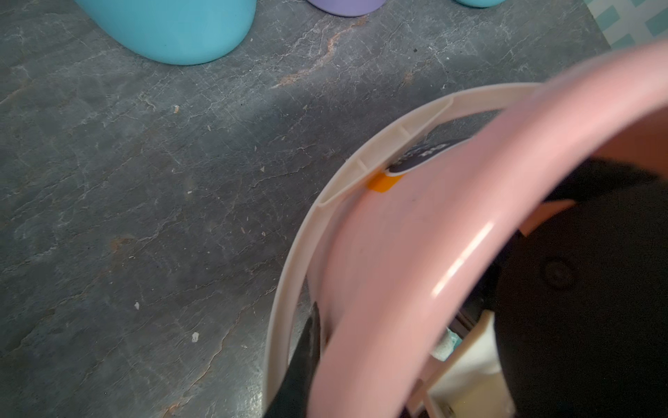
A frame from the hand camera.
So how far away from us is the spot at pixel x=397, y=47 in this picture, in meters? 0.332
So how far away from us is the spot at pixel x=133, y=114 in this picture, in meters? 0.247
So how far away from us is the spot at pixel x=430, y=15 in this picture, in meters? 0.357
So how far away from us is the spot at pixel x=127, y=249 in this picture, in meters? 0.223
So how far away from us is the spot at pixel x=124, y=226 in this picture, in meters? 0.226
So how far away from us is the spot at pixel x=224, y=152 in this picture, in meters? 0.258
